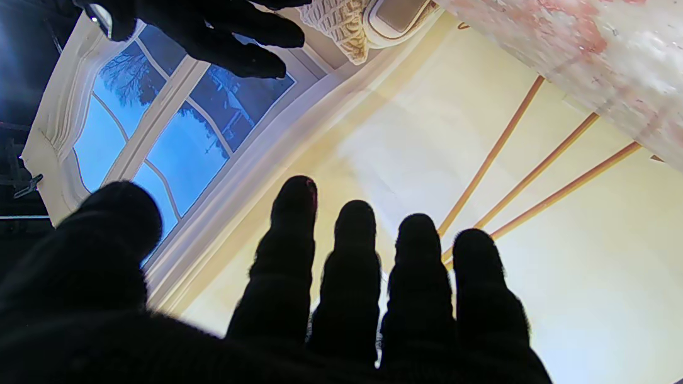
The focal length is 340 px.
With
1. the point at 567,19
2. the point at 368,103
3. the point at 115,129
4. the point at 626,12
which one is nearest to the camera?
the point at 626,12

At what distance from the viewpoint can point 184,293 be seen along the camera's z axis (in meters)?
0.806

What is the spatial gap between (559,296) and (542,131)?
251 mm

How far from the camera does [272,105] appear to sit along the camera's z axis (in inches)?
28.95

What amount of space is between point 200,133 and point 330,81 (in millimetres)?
342

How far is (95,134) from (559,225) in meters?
1.163

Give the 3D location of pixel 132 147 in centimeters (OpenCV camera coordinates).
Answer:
(-56.4, -12.0, 90.1)

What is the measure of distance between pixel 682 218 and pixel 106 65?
126.5 cm

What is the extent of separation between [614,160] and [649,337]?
0.788 ft

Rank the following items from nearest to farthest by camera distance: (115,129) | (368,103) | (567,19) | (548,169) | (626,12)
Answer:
1. (626,12)
2. (567,19)
3. (548,169)
4. (368,103)
5. (115,129)

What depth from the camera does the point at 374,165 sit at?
673 millimetres

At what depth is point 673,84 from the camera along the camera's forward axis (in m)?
0.296

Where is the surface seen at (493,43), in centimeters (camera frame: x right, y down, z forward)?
(26.0, -25.7, 59.8)

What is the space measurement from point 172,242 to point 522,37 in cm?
81.6

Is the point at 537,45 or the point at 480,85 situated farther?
the point at 480,85

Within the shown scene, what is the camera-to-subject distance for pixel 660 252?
18.15 inches

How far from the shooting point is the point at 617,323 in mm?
487

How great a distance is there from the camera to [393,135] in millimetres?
668

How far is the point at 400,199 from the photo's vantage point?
64.8 centimetres

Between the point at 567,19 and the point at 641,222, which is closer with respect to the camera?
the point at 567,19

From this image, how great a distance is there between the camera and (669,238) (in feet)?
1.494

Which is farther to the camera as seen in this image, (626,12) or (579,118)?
(579,118)

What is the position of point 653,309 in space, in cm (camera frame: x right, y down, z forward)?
(41.0, 15.5, 46.4)
